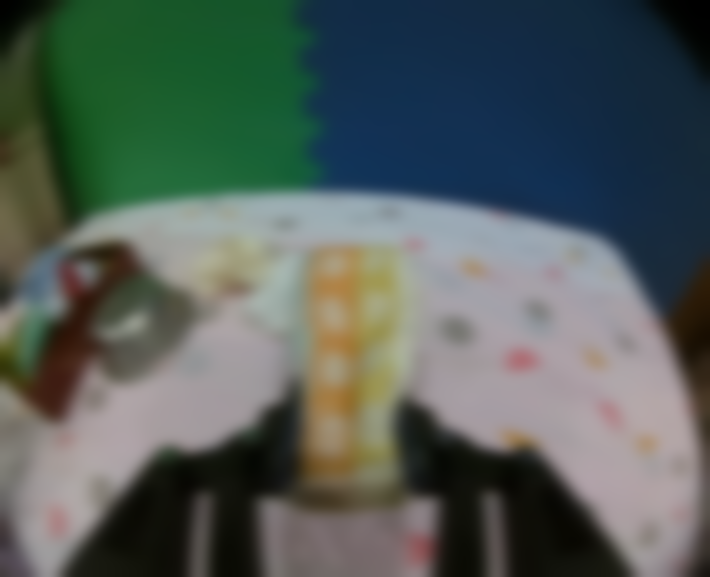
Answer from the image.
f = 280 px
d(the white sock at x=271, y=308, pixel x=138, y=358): 131 millimeters
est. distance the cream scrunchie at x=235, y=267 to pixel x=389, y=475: 227 millimeters
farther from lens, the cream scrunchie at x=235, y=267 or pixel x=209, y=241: pixel x=209, y=241
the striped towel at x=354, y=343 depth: 104 millimeters
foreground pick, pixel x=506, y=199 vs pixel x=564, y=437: pixel x=564, y=437
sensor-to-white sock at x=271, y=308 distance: 216 millimeters
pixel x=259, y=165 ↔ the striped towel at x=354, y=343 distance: 414 millimeters
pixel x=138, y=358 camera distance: 184 millimeters
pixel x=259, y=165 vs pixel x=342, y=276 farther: pixel x=259, y=165
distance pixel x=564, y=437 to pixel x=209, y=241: 434 millimeters
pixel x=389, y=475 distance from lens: 72 millimeters
